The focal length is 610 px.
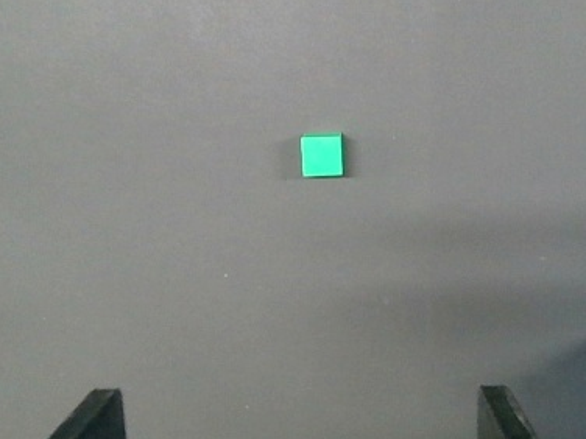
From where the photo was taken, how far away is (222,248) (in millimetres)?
600

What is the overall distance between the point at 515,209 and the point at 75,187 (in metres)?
0.423

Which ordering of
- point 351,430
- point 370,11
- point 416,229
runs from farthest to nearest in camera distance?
point 351,430 → point 416,229 → point 370,11

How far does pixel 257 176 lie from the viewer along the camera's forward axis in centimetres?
58.0

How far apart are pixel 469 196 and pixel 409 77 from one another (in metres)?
0.127

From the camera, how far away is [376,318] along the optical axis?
0.601m

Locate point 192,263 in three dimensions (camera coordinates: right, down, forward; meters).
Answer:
(-0.098, 0.043, 0.607)

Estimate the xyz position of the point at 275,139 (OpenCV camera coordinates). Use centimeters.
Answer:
(-1.6, -7.6, 56.9)

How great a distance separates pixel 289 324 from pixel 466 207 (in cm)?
21.0

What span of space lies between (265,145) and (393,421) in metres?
0.312

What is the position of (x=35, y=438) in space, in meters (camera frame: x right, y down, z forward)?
(-0.274, 0.233, 0.672)

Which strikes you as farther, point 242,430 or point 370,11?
point 242,430

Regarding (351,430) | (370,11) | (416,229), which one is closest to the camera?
(370,11)

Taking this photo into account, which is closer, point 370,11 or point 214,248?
point 370,11

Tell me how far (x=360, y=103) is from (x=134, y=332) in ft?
1.062

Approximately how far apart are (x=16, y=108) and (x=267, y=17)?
254mm

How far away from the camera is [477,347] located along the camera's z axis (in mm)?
596

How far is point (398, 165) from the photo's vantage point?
1.845ft

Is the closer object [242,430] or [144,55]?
[144,55]

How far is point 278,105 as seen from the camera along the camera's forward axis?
56.1cm

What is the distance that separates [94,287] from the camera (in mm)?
623

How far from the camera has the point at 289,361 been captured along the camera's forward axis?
0.621 meters

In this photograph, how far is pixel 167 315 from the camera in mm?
623
